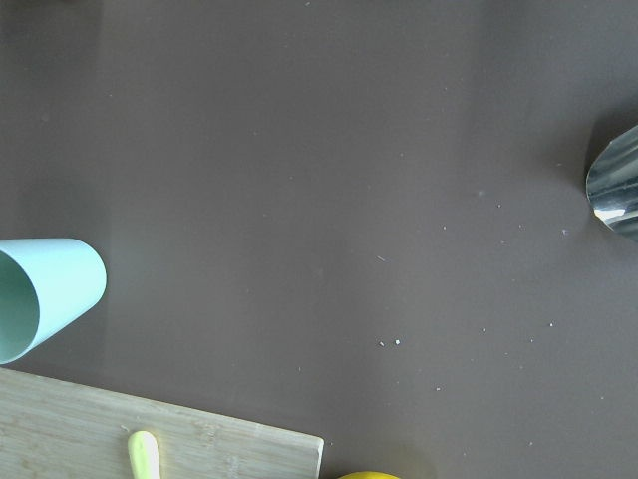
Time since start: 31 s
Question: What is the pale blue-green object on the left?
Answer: It is a plain cup, tipped so its opening faces left.

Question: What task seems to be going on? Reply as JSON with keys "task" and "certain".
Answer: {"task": "unclear, perhaps handling items on a tabletop", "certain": false}

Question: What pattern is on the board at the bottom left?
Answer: Light wood grain

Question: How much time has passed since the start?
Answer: 31 s

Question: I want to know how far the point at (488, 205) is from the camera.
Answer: 303 millimeters

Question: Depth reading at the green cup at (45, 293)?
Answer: 276 millimeters

